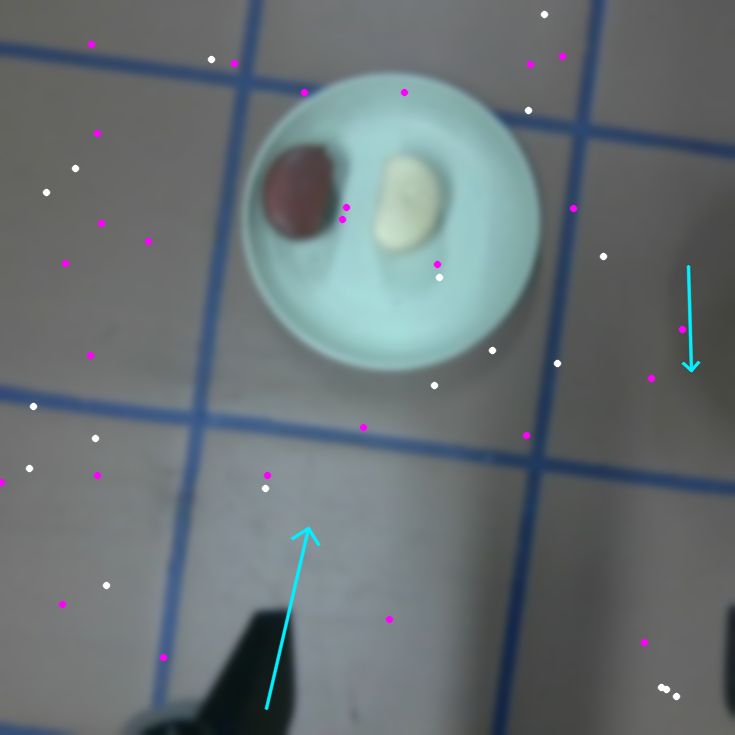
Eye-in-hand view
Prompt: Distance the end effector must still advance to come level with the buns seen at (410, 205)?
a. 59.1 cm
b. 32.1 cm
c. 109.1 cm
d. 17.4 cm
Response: b

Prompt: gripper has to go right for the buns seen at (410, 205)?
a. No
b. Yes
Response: a

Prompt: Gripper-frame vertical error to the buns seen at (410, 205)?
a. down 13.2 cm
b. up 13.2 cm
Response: b

